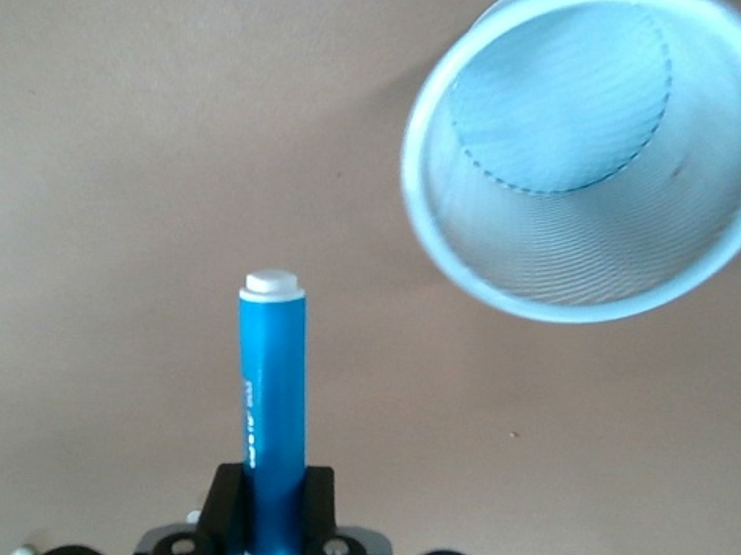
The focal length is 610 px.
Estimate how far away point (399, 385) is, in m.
0.32
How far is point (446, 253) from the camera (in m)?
0.17
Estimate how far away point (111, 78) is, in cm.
28.5
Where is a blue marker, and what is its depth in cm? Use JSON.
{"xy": [271, 391], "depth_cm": 14.0}
